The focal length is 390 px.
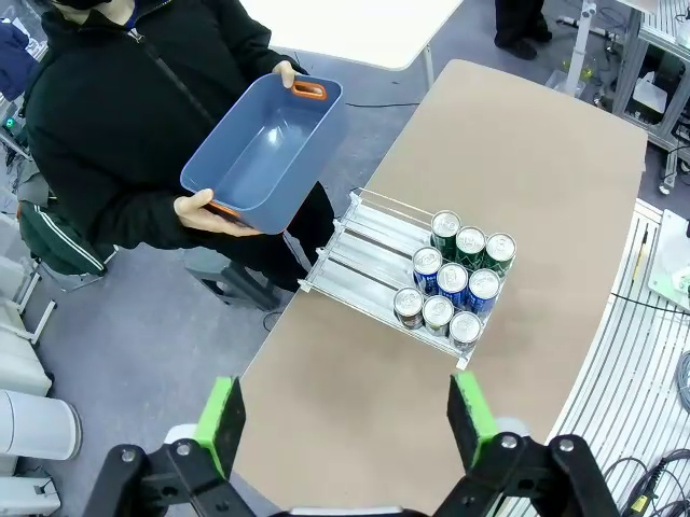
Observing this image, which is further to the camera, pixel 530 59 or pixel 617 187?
pixel 530 59

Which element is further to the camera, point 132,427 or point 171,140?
point 132,427

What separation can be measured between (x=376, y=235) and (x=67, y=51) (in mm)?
707

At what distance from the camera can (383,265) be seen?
2.640 ft

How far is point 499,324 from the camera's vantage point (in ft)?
2.314

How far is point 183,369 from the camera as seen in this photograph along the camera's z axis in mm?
1811

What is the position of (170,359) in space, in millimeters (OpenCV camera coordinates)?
(-927, 519, 1849)

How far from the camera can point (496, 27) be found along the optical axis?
1989 millimetres

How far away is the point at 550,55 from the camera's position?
78.77 inches

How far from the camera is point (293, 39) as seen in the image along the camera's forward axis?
120.1 centimetres

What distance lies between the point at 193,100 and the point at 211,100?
0.136ft

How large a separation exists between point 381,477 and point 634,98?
206.1cm

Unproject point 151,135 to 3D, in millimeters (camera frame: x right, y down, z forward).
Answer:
(-338, -217, 587)

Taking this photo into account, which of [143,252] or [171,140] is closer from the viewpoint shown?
[171,140]

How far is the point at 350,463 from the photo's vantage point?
675 mm

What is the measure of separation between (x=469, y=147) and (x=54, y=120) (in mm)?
861

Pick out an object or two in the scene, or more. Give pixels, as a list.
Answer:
- low white wire-divided dispenser (361,253)

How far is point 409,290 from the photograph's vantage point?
0.650 m
